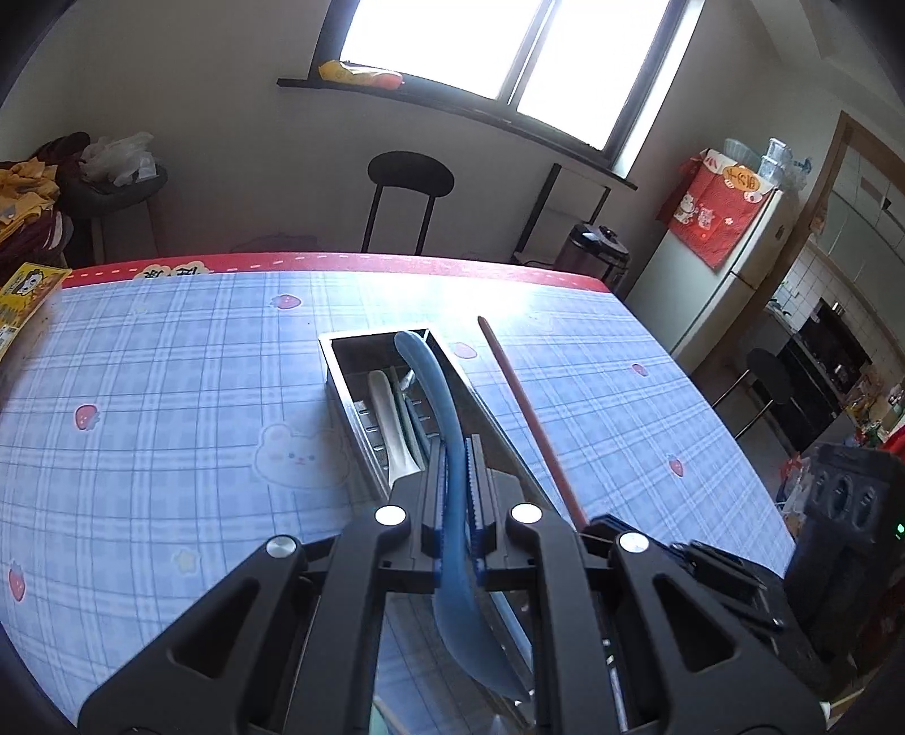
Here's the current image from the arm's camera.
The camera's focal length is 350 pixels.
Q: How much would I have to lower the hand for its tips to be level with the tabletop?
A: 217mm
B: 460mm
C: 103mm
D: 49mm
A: C
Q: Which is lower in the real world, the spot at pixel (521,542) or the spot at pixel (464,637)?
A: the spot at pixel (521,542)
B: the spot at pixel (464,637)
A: B
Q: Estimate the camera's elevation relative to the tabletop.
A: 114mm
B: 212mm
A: B
